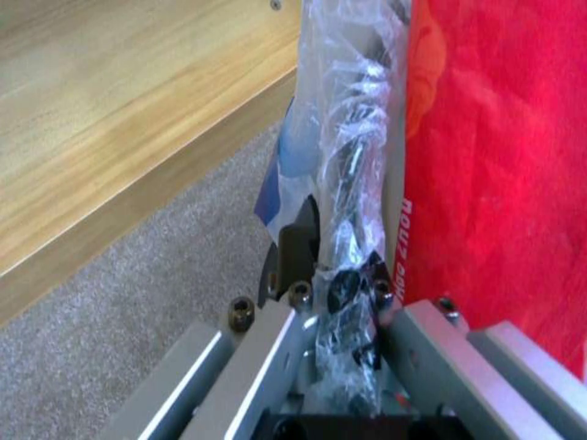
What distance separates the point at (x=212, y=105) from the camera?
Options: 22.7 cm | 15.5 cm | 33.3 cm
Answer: 33.3 cm
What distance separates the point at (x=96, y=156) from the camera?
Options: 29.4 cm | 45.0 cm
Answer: 29.4 cm
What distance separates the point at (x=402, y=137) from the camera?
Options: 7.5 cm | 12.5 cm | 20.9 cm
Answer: 12.5 cm
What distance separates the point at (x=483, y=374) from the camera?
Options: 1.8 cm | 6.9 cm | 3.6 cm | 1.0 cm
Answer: 6.9 cm
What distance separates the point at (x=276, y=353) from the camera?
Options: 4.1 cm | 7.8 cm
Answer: 7.8 cm
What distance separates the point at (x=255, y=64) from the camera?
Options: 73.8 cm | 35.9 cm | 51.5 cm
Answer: 35.9 cm
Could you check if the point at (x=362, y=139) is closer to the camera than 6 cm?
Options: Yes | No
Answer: No
